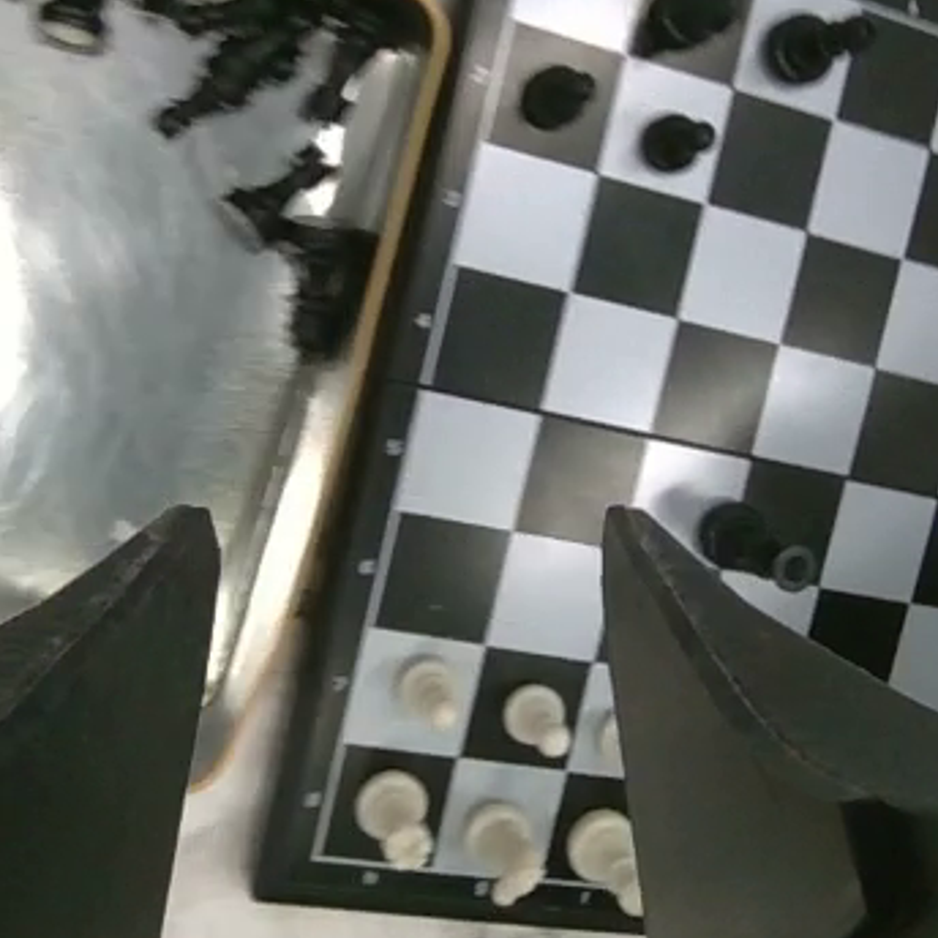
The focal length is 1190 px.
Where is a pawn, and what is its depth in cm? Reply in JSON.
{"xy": [811, 42], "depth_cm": 30.9}
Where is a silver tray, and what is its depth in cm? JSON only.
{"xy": [31, 380], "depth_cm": 29.2}
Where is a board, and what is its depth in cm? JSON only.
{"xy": [849, 328], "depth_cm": 33.2}
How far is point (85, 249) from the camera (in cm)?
29.2
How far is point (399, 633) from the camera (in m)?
0.309
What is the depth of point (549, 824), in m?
0.327
